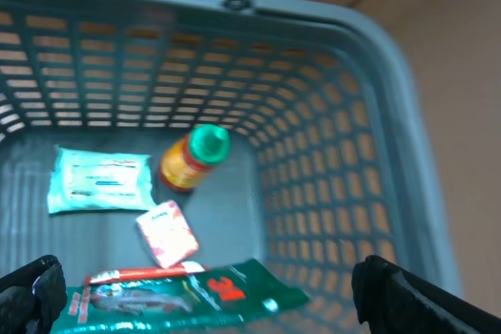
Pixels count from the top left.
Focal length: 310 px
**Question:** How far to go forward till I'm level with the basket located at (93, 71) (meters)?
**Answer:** 0.233 meters

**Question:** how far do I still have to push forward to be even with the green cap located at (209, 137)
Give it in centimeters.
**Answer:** 20.7 centimeters

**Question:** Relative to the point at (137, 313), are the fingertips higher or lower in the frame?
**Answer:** higher

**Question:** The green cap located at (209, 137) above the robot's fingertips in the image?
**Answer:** yes

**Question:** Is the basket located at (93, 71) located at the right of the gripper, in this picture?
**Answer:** no

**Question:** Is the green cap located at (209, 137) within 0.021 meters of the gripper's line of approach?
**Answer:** no

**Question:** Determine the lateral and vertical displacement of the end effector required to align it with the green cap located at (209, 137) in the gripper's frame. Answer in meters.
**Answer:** left by 0.004 meters / down by 0.037 meters

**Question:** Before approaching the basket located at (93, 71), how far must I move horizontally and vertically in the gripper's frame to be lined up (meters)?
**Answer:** left by 0.116 meters / up by 0.021 meters

